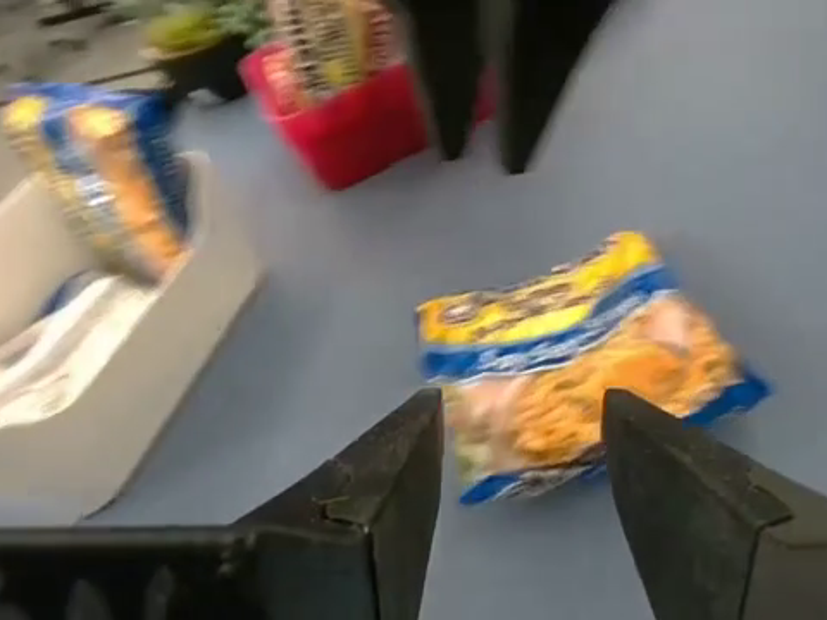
[request] Say whether the packet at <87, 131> appears up or down from the white bin at <57, 464> in the image.
[reply] up
[request] Tell me: right or left, which direction moves the gripper toward the white bin at <57, 464>?
[reply] left
[request] If the gripper moves 9.1cm forward, will its fingertips overshoot the packet?
[reply] no
[request] Moving left or right — which one takes the gripper away from the packet?
[reply] right
